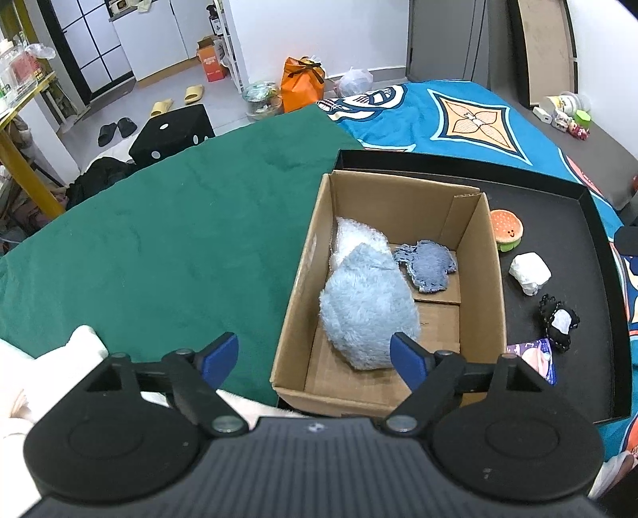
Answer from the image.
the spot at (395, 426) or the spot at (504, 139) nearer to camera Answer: spot at (395, 426)
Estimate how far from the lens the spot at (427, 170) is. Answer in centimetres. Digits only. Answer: 38.9
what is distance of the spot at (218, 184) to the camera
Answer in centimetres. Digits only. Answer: 42.7
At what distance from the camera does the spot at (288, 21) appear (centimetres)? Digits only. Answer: 100.2
